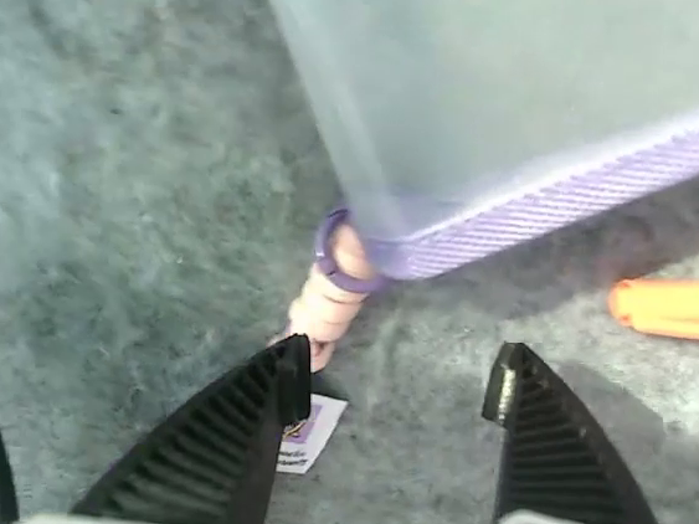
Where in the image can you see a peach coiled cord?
(323, 302)

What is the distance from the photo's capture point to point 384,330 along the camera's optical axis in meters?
0.156

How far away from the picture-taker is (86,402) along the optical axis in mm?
171

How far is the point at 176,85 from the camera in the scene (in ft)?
0.451

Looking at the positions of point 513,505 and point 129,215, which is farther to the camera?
point 129,215

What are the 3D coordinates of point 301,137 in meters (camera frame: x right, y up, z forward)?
(-0.012, 0.031, 0.140)

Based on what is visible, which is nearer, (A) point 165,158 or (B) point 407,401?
(A) point 165,158

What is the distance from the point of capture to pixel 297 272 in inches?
5.97

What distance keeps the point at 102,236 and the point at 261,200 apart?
0.147 feet

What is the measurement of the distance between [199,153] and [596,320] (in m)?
0.115

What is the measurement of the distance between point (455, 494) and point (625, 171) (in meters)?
0.109

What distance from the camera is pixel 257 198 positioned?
0.477 ft

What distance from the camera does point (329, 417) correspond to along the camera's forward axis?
165 millimetres

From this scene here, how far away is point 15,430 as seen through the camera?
17.6 centimetres

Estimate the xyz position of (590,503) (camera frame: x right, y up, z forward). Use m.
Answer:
(0.035, -0.035, 0.081)

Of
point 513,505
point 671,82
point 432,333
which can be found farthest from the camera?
point 432,333

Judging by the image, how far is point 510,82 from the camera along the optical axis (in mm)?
133

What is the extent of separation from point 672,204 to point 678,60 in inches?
1.37
